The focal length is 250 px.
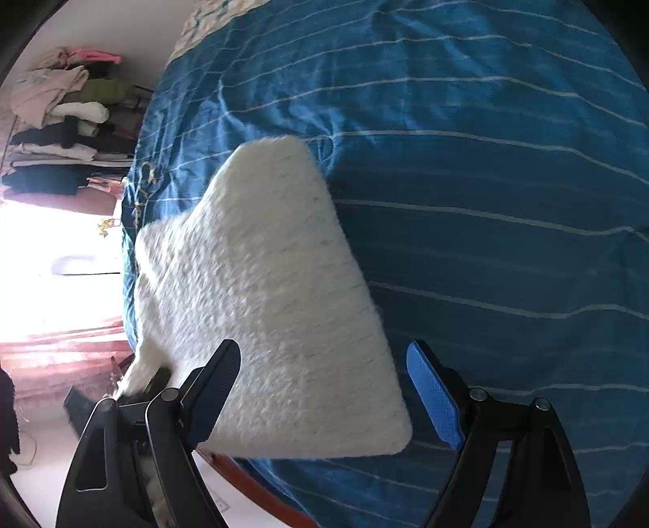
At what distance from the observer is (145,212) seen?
0.499m

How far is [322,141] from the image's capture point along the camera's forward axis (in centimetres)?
24.4

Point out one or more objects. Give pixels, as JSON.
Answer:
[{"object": "fluffy white sweater", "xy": [268, 301]}, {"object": "rack", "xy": [61, 134]}, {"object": "blue striped bed cover", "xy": [487, 163]}]

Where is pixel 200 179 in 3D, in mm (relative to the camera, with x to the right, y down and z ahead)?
(-203, -159, 360)

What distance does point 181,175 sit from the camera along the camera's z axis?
1.306 ft

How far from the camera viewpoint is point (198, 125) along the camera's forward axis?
0.373m

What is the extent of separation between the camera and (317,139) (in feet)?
0.811

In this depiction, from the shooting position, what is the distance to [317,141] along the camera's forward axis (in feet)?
0.811

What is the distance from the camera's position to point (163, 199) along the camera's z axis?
438 mm

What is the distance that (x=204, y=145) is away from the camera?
0.358 meters
